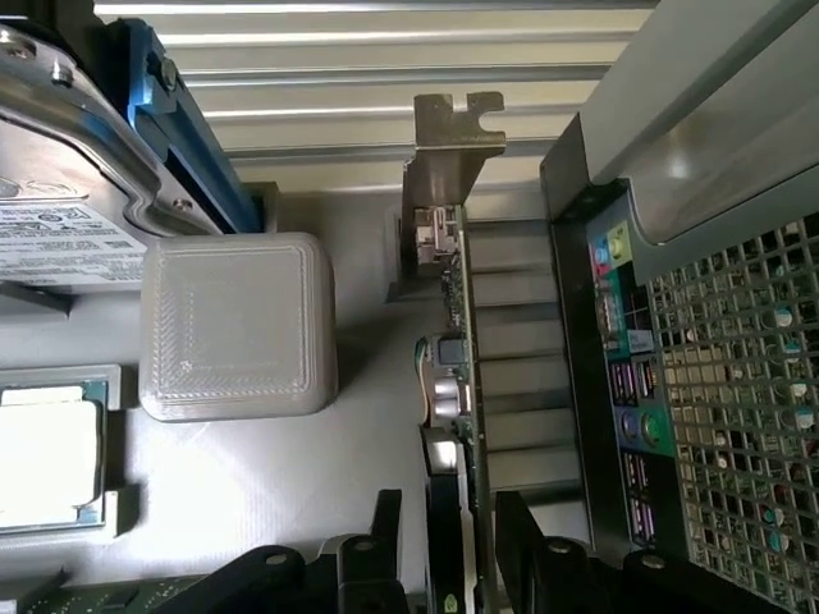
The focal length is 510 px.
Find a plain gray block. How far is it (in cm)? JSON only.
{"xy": [229, 326], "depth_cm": 7.4}
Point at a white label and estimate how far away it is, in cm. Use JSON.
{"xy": [63, 229], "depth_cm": 13.2}
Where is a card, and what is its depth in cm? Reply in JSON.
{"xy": [449, 384], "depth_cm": 14.4}
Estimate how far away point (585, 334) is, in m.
0.21
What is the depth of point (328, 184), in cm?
23.2
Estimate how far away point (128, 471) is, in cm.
19.8
